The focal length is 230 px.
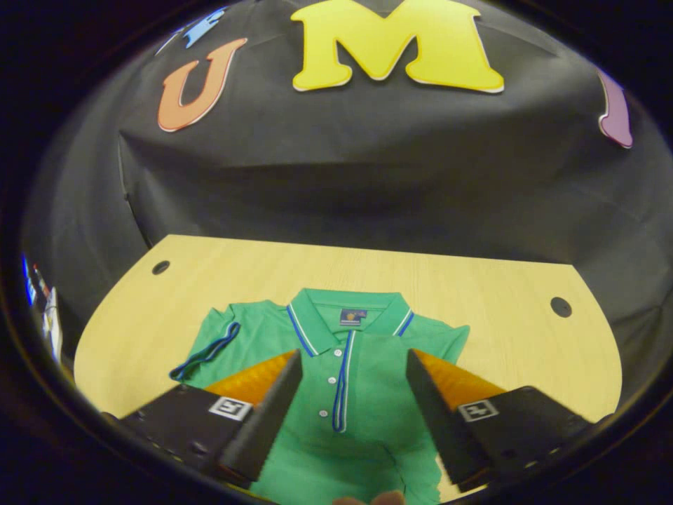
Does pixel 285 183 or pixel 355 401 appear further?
pixel 285 183

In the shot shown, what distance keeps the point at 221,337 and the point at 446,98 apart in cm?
50.9

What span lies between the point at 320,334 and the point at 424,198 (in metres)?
0.305

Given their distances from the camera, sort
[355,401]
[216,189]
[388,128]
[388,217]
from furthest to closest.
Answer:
1. [216,189]
2. [388,217]
3. [388,128]
4. [355,401]

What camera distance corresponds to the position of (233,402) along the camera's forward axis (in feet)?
0.215

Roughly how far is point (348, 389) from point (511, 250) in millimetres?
422

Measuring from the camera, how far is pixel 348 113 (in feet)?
0.998

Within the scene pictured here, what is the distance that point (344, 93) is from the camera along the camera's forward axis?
282mm

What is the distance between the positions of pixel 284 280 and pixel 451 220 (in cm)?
32.3

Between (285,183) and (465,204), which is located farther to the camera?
(285,183)

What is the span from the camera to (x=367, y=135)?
0.322 m

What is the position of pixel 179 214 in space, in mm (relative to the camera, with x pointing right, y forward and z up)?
(-532, 609, 148)

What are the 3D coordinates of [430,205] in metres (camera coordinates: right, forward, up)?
(0.169, 0.374, 0.099)

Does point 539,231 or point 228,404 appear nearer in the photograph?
point 228,404

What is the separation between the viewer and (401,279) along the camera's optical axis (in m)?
0.348

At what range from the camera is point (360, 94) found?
10.84 inches

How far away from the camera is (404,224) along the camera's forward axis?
0.420 m

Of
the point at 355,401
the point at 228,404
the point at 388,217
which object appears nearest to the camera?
the point at 228,404

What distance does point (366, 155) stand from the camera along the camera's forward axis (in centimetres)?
34.6

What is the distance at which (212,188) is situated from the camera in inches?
19.58

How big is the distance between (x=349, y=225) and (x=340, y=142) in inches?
7.62

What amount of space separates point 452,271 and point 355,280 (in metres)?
0.172

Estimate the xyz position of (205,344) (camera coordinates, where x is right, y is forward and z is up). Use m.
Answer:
(-0.186, 0.249, -0.140)
